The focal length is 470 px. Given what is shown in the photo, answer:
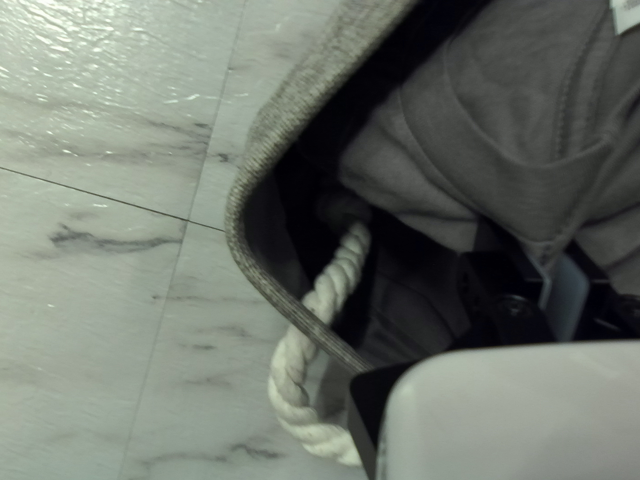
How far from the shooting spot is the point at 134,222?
0.270 m

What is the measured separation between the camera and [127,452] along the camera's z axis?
28.9cm

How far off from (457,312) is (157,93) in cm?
21.1

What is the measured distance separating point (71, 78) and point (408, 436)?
0.865ft

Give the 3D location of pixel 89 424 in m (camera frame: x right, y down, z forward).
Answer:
(-0.137, 0.110, 0.283)

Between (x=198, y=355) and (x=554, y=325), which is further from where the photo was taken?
(x=198, y=355)

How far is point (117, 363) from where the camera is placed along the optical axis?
11.04 inches

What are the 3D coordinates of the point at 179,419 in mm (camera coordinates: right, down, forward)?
(-86, 111, 291)

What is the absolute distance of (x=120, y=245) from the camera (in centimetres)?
27.1

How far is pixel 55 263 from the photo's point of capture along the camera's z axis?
0.877 feet

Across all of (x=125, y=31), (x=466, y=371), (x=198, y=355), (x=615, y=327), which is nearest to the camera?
(x=466, y=371)

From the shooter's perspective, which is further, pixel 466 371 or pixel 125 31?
pixel 125 31

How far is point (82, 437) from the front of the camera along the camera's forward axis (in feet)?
0.932

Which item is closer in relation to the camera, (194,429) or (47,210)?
(47,210)

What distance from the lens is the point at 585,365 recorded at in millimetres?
74

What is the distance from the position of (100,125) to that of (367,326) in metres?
0.191

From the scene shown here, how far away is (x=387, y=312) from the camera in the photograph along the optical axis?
28.8 centimetres

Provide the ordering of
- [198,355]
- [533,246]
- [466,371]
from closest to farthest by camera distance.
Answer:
[466,371], [533,246], [198,355]

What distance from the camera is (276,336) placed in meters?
0.291

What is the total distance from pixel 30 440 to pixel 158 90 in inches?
8.54

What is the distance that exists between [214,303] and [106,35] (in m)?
0.159

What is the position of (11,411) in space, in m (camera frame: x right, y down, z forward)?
(-0.179, 0.099, 0.276)

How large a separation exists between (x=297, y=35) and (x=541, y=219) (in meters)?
0.193
